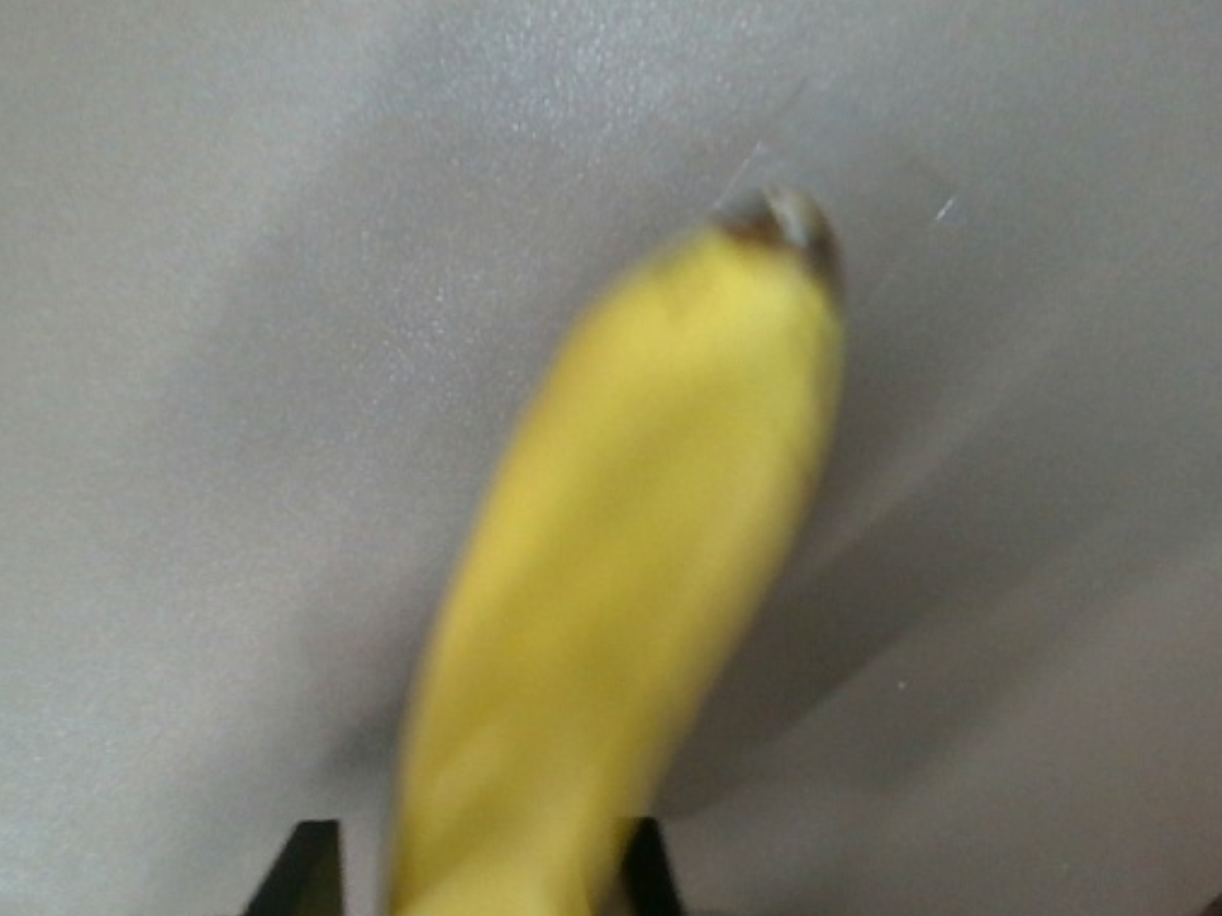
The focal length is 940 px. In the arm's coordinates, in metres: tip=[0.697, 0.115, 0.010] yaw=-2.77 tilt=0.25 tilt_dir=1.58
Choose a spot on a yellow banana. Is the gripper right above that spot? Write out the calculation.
Yellow banana: at (603, 627)
Spot straight below the gripper: (479, 869)
Gap right in the picture ≈ 0.022 m
Gap up in the picture ≈ 0.054 m
Picture right, in the arm's axes = (cos(yaw), sin(yaw)) = (cos(-2.77), sin(-2.77)) = (-0.932, -0.363)
Picture up, in the arm's axes = (-sin(yaw), cos(yaw)) = (0.363, -0.932)
Move = gap right · picture right + gap up · picture up = 0.022 · (-0.932, -0.363) + 0.054 · (0.363, -0.932) = (-0.001, -0.058) m
Goal = tip + move = (0.697, 0.115) + (-0.001, -0.058) = (0.696, 0.057) m
Length of the move = √((-0.001)² + (-0.058)²) = 0.058 m
Lined up (within 0.02 m)? 0.058 ≥ 0.02, so no
